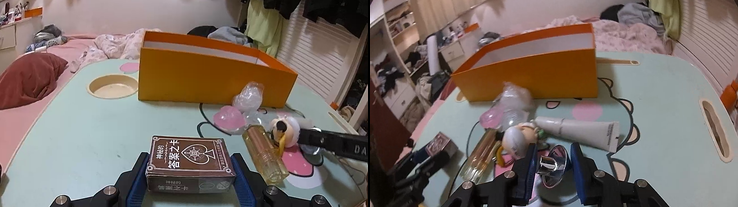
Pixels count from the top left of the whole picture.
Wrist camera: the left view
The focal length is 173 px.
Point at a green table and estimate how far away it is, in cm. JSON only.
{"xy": [78, 138], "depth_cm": 13.7}
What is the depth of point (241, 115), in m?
0.197
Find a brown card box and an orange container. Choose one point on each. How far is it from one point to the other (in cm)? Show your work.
Brown card box: pixel (189, 163), depth ≈ 10.6 cm
Orange container: pixel (207, 74), depth ≈ 20.6 cm
Gap across the image ≈ 8.2 cm
Depth gap = 20.6 - 10.6 = 10.0 cm
Straight-line distance = √(gap across the image² + depth gap²) = √(8.2² + 10.0²) = 12.9 cm
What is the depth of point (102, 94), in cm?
20.5
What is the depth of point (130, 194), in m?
0.074
